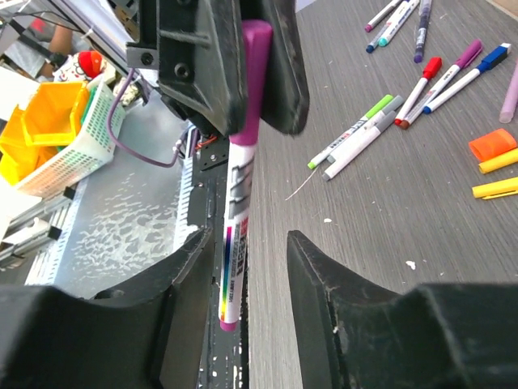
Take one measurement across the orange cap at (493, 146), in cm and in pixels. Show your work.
Physical span ≈ 2.6 cm
Edges: (487, 133), (498, 155)
Apparent span = √((498 − 487)² + (155 − 133)²) = 25 px
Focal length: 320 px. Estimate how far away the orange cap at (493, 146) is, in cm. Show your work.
Distance = focal length × physical span ÷ apparent span = 320 × 2.6 ÷ 25 = 33.3 cm
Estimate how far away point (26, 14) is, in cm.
69.6
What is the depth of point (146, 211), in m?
0.596
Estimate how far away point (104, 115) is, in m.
0.774
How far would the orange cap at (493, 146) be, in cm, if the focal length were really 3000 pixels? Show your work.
Distance = focal length × physical span ÷ apparent span = 3000 × 2.6 ÷ 25 = 312.0 cm
